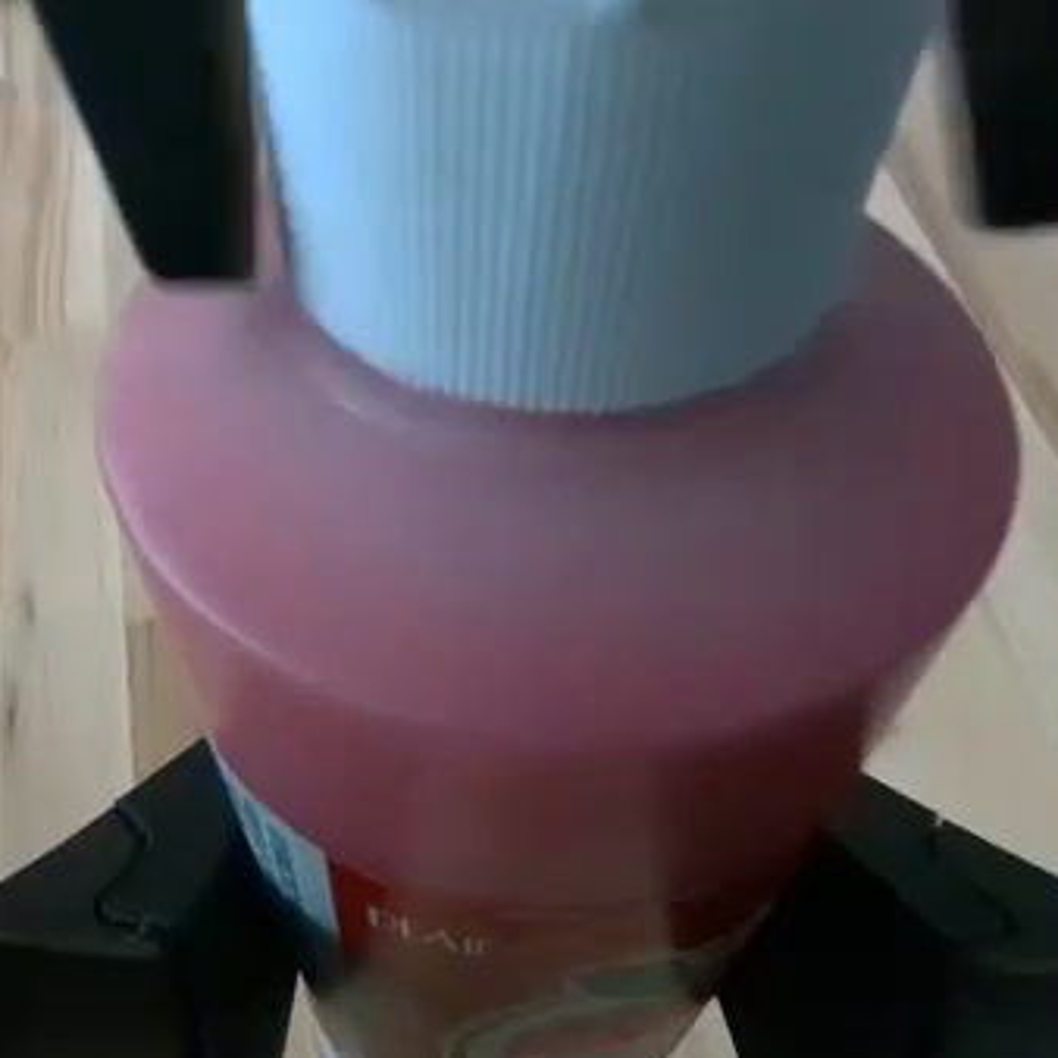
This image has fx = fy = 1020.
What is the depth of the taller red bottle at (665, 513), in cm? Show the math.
True size ≈ 4.5 cm
Opposite edges: (150, 586), (1015, 465)
Apparent size = √((1015 − 150)² + (586 − 465)²) = 873 px
Depth = focal length × true size ÷ apparent size = 1020 × 4.5 ÷ 873 = 5.3 cm
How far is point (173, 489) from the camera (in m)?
0.053
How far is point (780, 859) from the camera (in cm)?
6.3
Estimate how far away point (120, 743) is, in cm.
32.3
